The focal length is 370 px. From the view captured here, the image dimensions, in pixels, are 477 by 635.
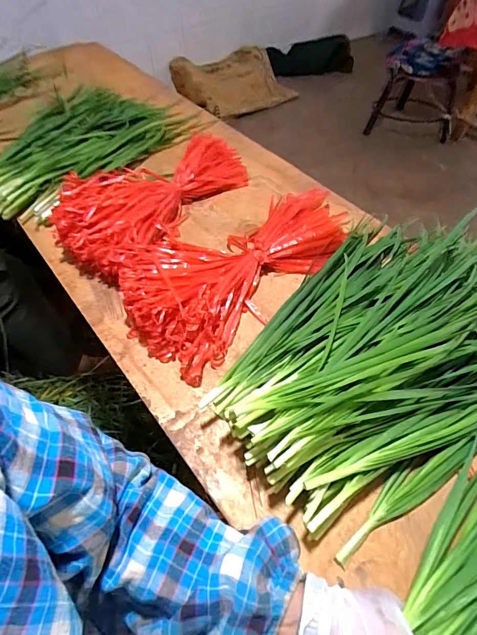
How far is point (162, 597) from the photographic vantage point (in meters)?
0.271

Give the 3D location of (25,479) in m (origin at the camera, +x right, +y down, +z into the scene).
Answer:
(-0.124, 0.094, 0.215)

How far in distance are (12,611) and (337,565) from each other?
265 mm

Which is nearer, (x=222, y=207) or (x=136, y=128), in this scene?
(x=222, y=207)

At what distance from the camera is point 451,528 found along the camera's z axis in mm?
312

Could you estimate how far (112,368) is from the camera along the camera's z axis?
40.02 inches

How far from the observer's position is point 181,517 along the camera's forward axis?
0.988ft

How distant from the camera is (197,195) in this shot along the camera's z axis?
0.623 m

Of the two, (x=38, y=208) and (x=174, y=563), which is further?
(x=38, y=208)

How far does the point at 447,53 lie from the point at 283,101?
2.469 ft

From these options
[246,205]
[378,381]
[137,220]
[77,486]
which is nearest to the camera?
[77,486]

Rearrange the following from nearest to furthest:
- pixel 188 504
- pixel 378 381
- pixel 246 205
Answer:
pixel 188 504, pixel 378 381, pixel 246 205

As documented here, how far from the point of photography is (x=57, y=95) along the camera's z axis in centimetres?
76.8

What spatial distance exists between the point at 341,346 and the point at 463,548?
0.198 meters

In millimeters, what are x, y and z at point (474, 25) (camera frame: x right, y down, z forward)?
(874, -1080, 1363)

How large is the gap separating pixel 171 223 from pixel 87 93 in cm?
40.2

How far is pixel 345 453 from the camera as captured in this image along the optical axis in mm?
354

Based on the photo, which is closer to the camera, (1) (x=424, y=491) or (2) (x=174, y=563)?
(2) (x=174, y=563)

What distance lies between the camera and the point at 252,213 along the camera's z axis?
2.005ft

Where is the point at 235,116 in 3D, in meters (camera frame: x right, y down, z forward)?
(-0.014, -1.012, 1.851)

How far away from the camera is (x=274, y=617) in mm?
257

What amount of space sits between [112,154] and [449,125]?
1.751 metres

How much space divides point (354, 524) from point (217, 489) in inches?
5.34
